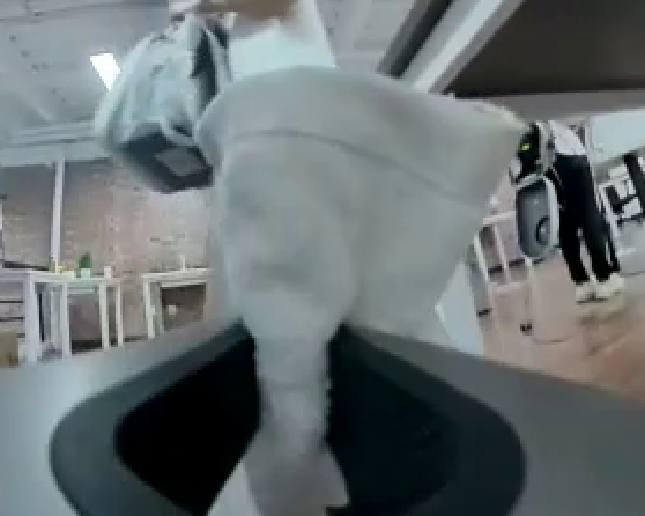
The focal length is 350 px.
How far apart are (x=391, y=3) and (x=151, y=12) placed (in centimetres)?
255.4

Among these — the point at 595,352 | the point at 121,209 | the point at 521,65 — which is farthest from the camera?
the point at 121,209

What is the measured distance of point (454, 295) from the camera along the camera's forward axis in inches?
17.85

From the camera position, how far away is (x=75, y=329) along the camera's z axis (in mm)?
3808

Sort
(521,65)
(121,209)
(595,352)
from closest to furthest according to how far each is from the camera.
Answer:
(521,65) < (595,352) < (121,209)

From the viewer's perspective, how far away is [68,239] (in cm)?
389.0

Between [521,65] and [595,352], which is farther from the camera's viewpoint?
[595,352]

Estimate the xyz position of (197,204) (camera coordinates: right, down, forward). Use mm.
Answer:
(-1628, -639, 4377)

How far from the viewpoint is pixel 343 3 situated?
9.363 feet

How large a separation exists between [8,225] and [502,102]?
5.416m

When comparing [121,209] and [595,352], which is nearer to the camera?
[595,352]

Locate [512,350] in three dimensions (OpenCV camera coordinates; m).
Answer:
(0.868, 0.465, 1.596)

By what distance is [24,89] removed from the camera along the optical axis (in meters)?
2.718

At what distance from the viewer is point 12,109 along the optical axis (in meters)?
3.160

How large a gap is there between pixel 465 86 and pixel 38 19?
3.783m

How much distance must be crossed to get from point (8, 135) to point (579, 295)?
6.266m

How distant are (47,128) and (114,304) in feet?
7.946

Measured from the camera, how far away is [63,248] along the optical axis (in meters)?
3.863

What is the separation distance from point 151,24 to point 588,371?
13.125 ft

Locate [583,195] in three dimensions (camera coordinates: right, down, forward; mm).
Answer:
(1497, -262, 1757)

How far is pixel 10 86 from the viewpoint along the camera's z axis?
8.513ft

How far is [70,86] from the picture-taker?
3.233 meters
